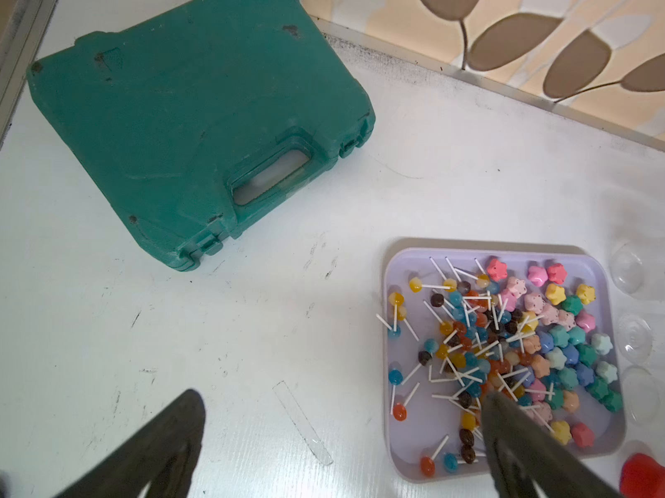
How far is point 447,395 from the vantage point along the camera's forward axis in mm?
300

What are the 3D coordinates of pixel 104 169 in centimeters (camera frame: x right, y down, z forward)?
(-17.6, -5.8, 22.4)

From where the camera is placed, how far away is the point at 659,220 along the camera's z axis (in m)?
0.396

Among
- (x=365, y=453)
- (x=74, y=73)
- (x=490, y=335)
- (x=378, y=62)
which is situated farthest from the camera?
(x=378, y=62)

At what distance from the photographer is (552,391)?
30.9cm

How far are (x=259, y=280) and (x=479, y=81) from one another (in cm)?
39.4

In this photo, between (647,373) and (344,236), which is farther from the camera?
(647,373)

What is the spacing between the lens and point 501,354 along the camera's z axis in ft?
0.993

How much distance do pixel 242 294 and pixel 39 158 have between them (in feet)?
0.726

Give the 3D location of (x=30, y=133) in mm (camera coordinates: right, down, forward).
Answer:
(-282, -102, 274)

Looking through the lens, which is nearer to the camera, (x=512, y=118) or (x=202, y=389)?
(x=202, y=389)

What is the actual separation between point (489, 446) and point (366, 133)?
0.267 metres

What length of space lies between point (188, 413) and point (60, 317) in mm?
257

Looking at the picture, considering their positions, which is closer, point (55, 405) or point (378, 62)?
point (55, 405)

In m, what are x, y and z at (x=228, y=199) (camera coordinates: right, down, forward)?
(-0.088, -0.039, 0.242)

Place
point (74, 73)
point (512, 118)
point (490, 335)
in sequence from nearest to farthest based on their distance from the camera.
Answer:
point (74, 73), point (490, 335), point (512, 118)

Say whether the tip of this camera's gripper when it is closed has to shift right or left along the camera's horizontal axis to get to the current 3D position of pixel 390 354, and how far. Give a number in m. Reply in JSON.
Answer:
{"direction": "right", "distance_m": 0.059}

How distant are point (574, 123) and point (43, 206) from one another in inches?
25.53

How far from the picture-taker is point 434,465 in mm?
280

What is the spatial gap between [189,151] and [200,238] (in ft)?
0.226

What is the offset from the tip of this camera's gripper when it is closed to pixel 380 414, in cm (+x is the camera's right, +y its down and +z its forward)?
(4.7, 11.2, 19.4)

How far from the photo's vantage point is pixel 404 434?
28.8 cm

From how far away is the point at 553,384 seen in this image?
12.34 inches

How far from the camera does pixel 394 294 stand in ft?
0.983

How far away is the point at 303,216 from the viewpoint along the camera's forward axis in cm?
30.3

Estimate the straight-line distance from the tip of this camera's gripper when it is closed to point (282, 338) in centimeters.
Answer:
19.8

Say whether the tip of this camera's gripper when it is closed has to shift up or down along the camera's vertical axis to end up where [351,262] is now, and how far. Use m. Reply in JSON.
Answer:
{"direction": "up", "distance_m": 0.036}
